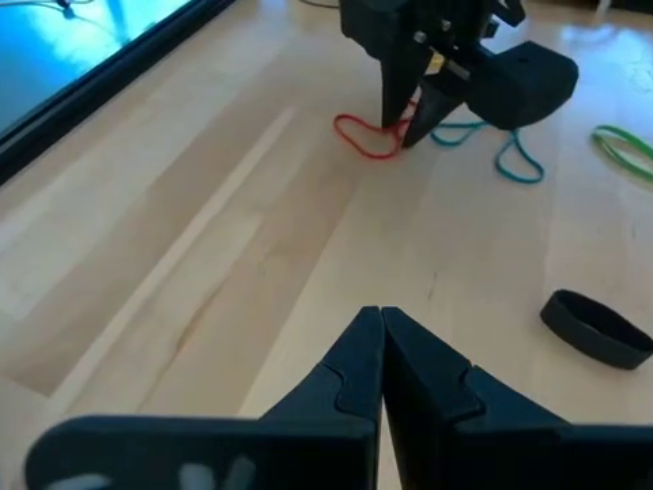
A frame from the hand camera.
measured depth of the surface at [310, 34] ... 479 mm.
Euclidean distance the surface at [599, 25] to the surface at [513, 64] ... 354 mm.
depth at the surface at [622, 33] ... 517 mm.
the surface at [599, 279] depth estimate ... 288 mm.
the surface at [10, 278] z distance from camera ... 268 mm.
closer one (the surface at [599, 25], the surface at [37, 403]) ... The surface at [37, 403].
